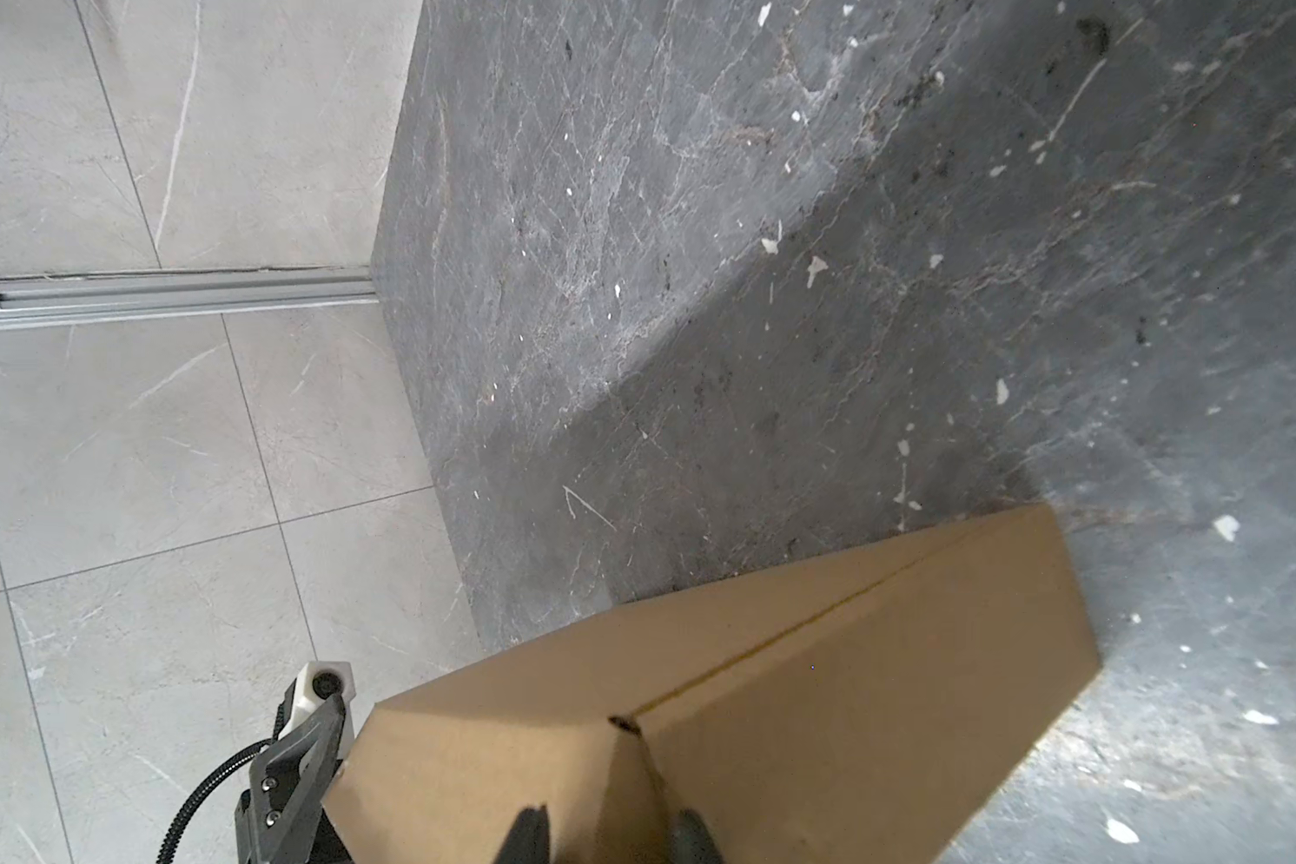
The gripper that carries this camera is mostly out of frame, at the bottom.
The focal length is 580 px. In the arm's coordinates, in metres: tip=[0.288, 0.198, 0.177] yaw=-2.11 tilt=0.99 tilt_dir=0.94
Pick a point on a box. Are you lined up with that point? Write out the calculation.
Box: pixel (854, 721)
Going straight down, the gripper lands at: (662, 805)
Offset right in the image ~ 0.005 m
Offset up in the image ~ -0.004 m
Image right, in the arm's axes = (cos(yaw), sin(yaw)) = (cos(-2.11), sin(-2.11)) = (-0.513, -0.858)
Image up, in the arm's axes = (-sin(yaw), cos(yaw)) = (0.858, -0.513)
Move = offset right * image right + offset up * image up = 0.005 * (-0.513, -0.858) + (-0.004) * (0.858, -0.513) = (-0.006, -0.002) m
Goal = tip + move = (0.288, 0.198) + (-0.006, -0.002) = (0.282, 0.196) m
Length of the move = sqrt((-0.006)**2 + (-0.002)**2) = 0.006 m
Lined up (within 0.02 m)? 0.006 < 0.02, so yes
